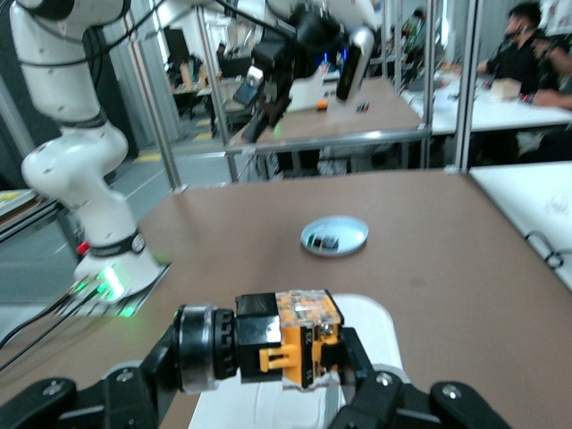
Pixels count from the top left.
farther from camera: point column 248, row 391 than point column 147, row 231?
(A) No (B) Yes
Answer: (A) No
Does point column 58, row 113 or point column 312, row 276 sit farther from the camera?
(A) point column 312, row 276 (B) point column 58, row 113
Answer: (A) point column 312, row 276
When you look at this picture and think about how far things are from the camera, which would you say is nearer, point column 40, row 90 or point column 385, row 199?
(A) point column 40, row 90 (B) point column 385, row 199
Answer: (A) point column 40, row 90
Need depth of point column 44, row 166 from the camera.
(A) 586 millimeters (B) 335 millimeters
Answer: (A) 586 millimeters
